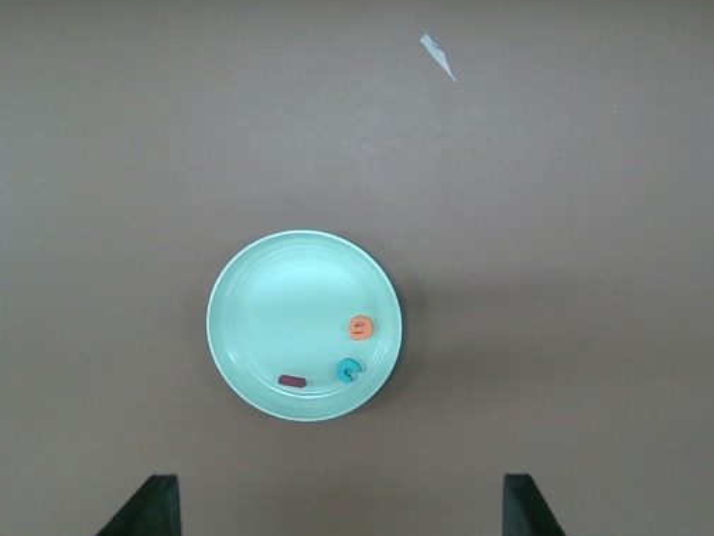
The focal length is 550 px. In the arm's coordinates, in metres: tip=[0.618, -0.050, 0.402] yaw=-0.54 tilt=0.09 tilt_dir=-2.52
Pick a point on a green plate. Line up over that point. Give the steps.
Green plate: pixel (276, 317)
Spot straight below the gripper: (381, 274)
Gap right in the image ≈ -0.112 m
Gap up in the image ≈ -0.047 m
Image right, in the arm's axes = (cos(yaw), sin(yaw)) = (cos(-0.54), sin(-0.54)) = (0.858, -0.514)
Image up, in the arm's axes = (-sin(yaw), cos(yaw)) = (0.514, 0.858)
Move = gap right · image right + gap up · image up = -0.112 · (0.858, -0.514) + (-0.047) · (0.514, 0.858) = (-0.120, 0.017) m
New position = tip + move = (0.618, -0.050) + (-0.120, 0.017) = (0.498, -0.033) m
Length of the move = √((-0.120)² + 0.017²) = 0.121 m
Lined up to begin with (within 0.02 m)? 0.121 ≥ 0.02, so no
